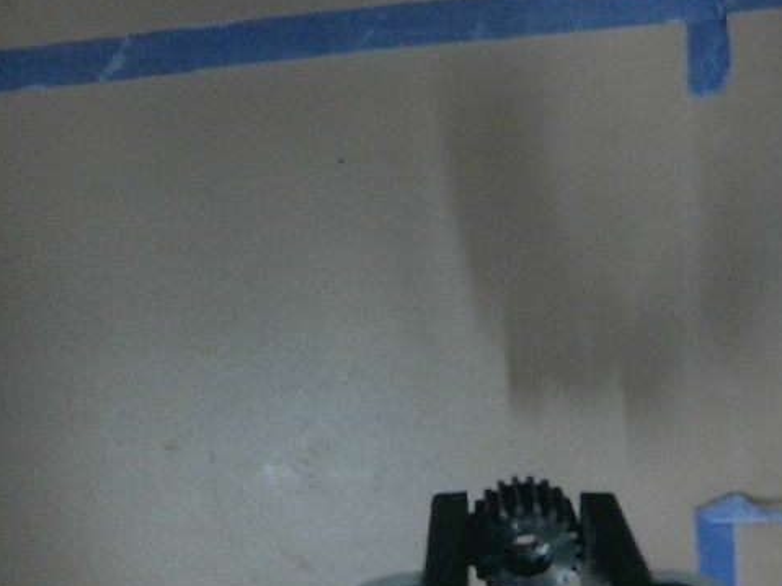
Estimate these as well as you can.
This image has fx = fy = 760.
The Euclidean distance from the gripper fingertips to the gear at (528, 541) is 0.4 inches.
